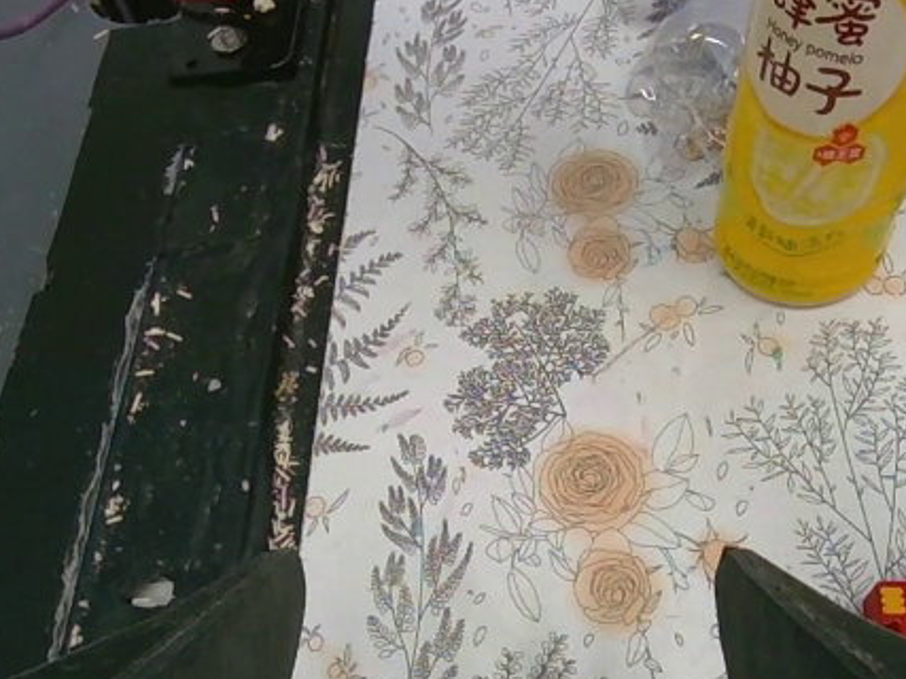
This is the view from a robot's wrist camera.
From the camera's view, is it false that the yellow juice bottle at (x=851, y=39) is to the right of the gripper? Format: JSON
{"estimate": "no"}
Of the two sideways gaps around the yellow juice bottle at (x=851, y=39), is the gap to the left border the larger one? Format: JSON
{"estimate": "yes"}
